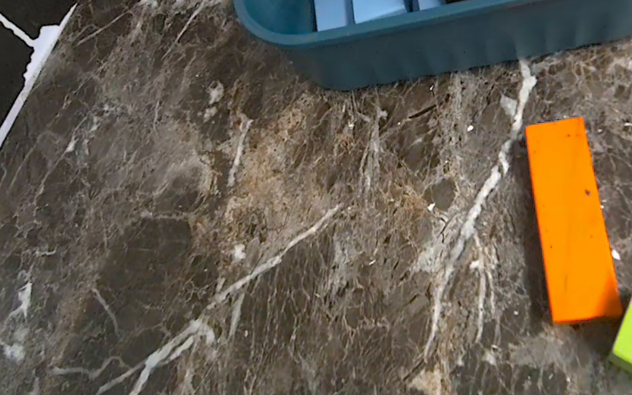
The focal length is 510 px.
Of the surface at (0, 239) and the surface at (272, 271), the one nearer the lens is the surface at (272, 271).
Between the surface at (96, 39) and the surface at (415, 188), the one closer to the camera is the surface at (415, 188).
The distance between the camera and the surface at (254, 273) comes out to 29.5 cm.
